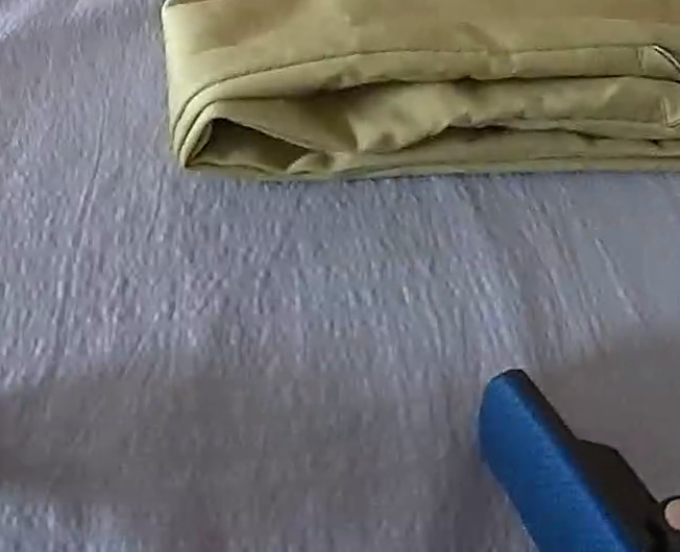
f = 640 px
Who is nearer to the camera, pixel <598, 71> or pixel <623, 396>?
pixel <623, 396>

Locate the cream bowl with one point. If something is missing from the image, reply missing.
missing

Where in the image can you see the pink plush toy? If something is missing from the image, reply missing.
missing

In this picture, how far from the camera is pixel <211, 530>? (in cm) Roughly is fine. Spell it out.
ten centimetres

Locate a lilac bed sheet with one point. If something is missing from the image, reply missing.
<9, 258>

